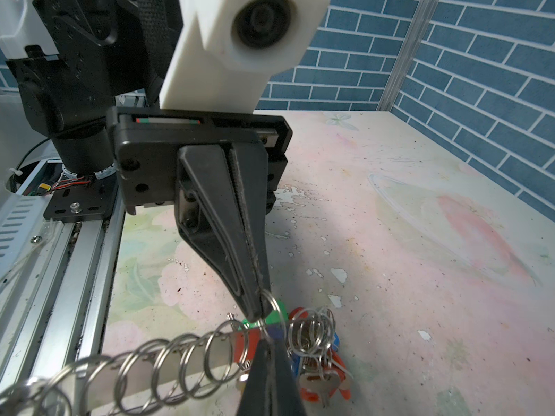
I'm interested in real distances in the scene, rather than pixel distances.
the spot at pixel <244, 337> to the spot at pixel <403, 291> dist	24.8 centimeters.
sensor-to-spot at pixel <255, 139> distance	11.9 centimeters.
the spot at pixel <479, 124> depth from viewpoint	57.6 centimeters.
the spot at pixel <244, 337> depth estimate	10.0 centimeters.
